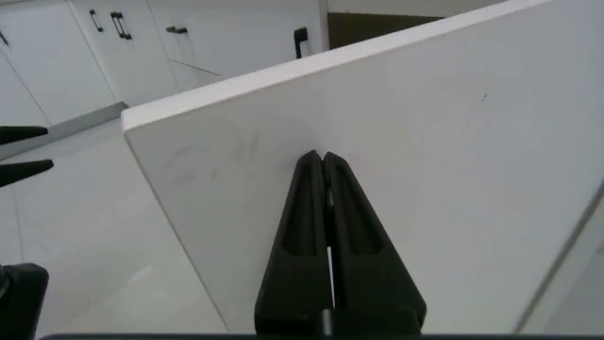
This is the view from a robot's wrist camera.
Query: So how far away from us is the spot at <150, 213> in this picture (metres)? Tell me briefly.
Result: The spot at <150, 213> sits 1.27 meters from the camera.
Query: So how far away from us is the spot at <319, 20> in this picture (metres)? Tell me briefly.
Result: The spot at <319, 20> sits 0.47 meters from the camera.
Query: So how far away from us is the spot at <141, 228> in this picture (metres)? Tell me briefly.
Result: The spot at <141, 228> sits 1.20 meters from the camera.
Query: So how far away from us is the spot at <102, 274> in this picture (metres)? Tell me briefly.
Result: The spot at <102, 274> sits 1.03 meters from the camera.
